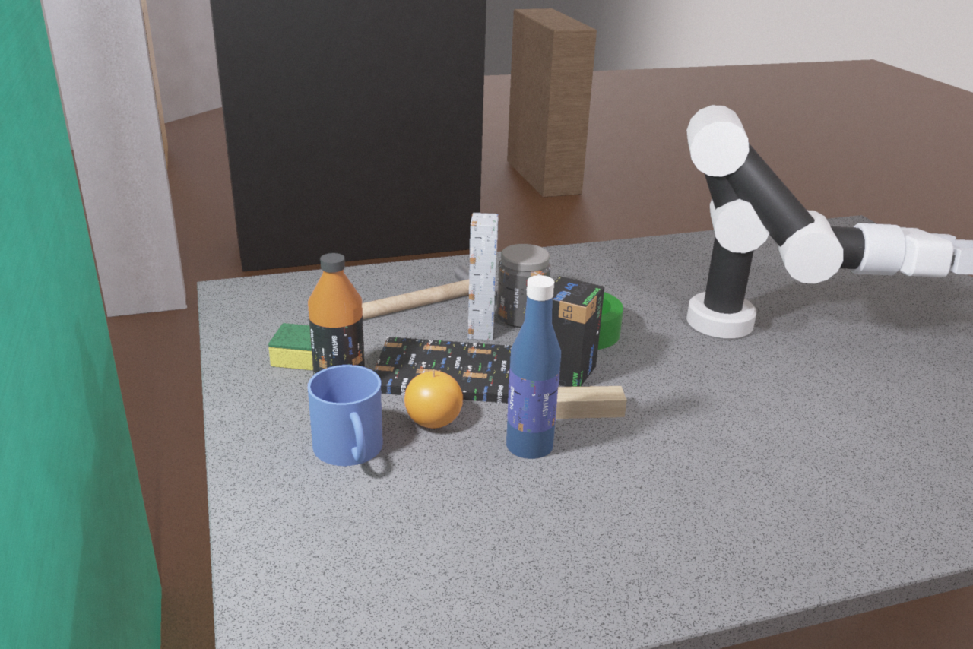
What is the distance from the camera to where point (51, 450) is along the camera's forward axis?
3.115 ft

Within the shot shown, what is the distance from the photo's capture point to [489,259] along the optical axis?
50.00 inches

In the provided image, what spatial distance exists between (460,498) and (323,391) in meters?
0.222

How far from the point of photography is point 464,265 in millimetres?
1566

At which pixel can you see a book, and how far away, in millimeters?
(451, 358), 1259 millimeters

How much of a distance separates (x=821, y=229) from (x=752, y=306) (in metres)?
0.193

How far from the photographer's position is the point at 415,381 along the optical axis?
3.648 ft

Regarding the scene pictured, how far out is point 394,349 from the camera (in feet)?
4.189

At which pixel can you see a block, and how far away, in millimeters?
[591, 402], 1151 millimeters

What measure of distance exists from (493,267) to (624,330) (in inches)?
9.76

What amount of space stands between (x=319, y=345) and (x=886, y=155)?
4.140 meters

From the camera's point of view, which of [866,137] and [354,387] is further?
[866,137]

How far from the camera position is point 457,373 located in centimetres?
122.4

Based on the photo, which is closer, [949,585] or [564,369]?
[949,585]

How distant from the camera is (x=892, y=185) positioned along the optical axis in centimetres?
407.9

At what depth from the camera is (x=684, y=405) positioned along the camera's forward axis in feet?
3.928

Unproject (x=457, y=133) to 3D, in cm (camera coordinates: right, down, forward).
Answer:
(-10.0, -66.8, 305.1)

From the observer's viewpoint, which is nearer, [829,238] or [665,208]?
[829,238]

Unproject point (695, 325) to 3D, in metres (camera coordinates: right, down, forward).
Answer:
(0.329, 0.002, 1.377)
